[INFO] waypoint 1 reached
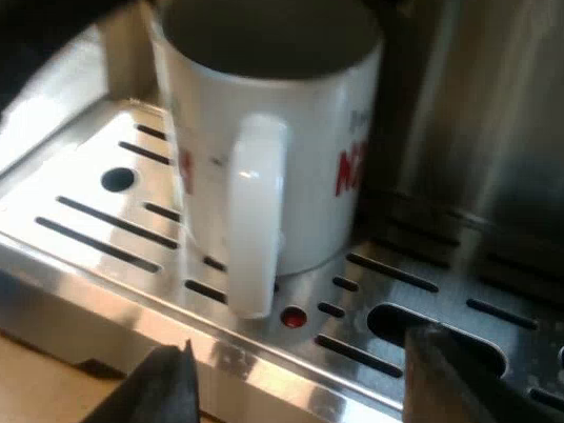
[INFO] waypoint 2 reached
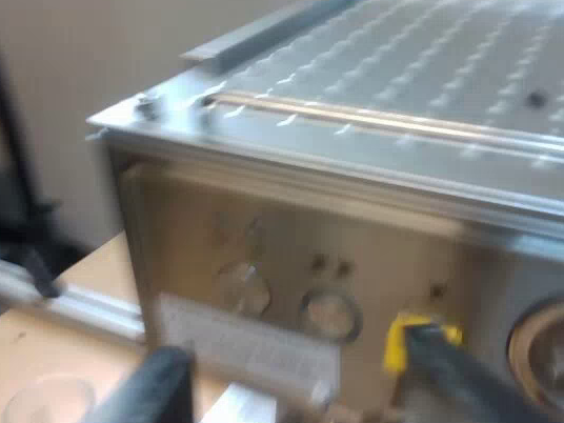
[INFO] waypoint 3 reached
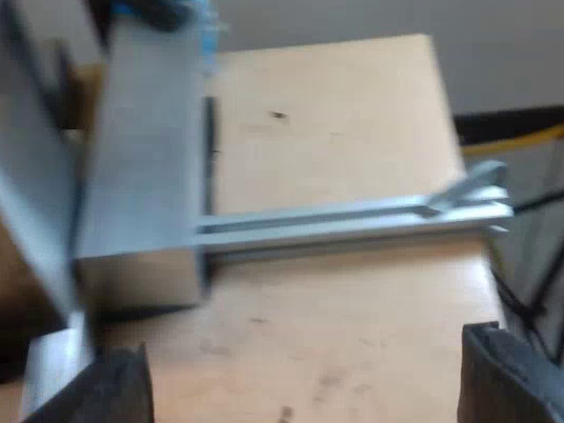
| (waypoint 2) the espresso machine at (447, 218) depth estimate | 17.0 centimeters |
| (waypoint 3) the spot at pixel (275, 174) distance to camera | 58.3 centimeters |
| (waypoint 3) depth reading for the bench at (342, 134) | 60.8 centimeters |
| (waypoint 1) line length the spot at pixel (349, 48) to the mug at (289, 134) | 4.3 centimeters |
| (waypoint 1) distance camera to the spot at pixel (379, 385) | 25.1 centimeters |
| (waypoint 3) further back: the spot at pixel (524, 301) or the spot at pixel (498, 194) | the spot at pixel (524, 301) |
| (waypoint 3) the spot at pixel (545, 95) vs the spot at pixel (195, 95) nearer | the spot at pixel (195, 95) |
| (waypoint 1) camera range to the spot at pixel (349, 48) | 24.7 centimeters |
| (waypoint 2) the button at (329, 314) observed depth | 20.2 centimeters |
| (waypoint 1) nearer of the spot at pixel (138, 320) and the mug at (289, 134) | the mug at (289, 134) |
